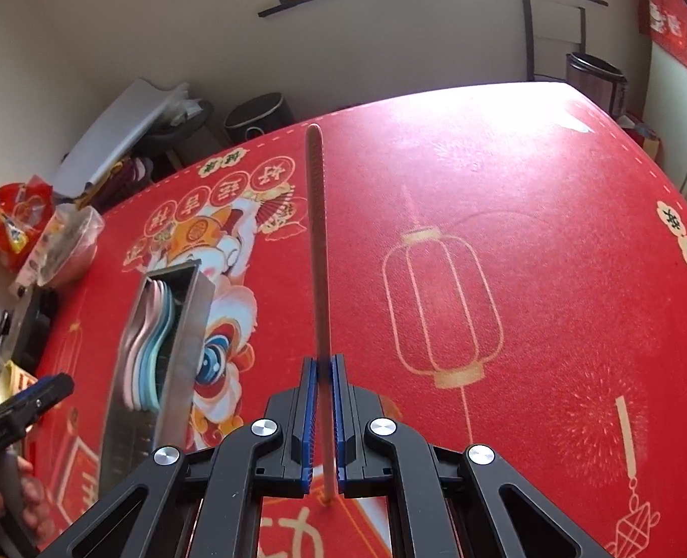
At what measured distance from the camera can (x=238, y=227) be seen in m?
0.378

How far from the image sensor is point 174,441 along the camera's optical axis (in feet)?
0.715

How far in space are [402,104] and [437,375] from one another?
43.0 centimetres

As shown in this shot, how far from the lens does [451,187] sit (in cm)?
32.3

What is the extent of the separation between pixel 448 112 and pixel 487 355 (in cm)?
37.2

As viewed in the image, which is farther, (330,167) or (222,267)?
(330,167)

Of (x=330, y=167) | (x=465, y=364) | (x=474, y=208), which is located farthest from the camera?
(x=330, y=167)

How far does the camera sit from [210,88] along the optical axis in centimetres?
97.8

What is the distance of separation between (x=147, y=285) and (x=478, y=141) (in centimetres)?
45.6

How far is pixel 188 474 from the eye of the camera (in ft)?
0.197

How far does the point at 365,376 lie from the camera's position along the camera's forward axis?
235 mm

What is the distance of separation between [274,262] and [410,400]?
0.198 meters

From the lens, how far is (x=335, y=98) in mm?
1095

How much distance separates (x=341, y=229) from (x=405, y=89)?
1.073 metres

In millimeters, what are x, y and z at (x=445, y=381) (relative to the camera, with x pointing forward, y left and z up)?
(216, -78, -76)

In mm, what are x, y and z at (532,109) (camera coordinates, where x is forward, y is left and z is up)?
(377, -306, 273)

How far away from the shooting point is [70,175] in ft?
2.159

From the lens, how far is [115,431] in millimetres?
225

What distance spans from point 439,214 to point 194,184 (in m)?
0.416

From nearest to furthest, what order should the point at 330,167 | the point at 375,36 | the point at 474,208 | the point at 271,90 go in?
the point at 474,208
the point at 330,167
the point at 375,36
the point at 271,90

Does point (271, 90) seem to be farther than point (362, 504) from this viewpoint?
Yes

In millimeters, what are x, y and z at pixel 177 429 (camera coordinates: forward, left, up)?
(225, 147, -134)

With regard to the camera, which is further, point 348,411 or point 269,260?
point 269,260
